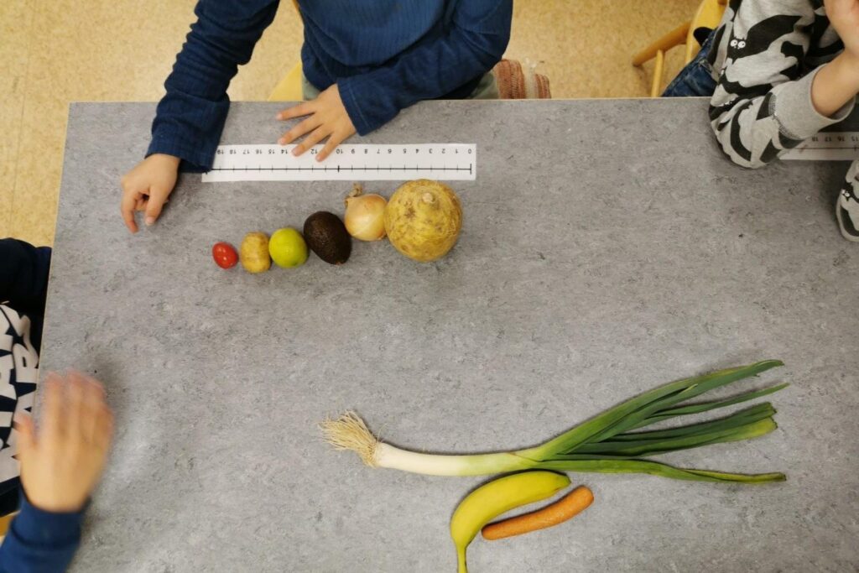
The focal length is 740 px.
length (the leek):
25.4 in
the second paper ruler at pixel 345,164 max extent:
17.0 in
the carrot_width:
1.1 in
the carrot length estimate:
6.7 in
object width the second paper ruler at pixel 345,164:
2.1 in
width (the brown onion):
2.5 in
